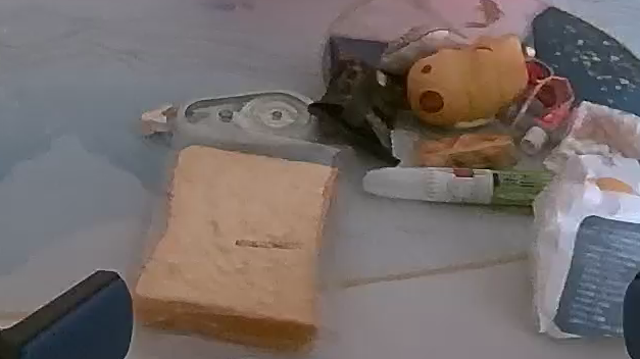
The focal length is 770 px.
[request] Could the gripper sweep through the whole right half of the photo and hit the yellow plush toy?
(A) no
(B) yes
[reply] B
[request] Sorting detections by x descending, would the yellow plush toy come before or after an object sitting exactly at the image centre?
(A) before
(B) after
[reply] A
[request] Were the correction tape and the tube swapped, would the camera then see the tube to the left or right of the correction tape?
(A) right
(B) left
[reply] B
[request] Would you need to add to the tube's x-coordinate to reach the centre's x?
(A) yes
(B) no
[reply] B
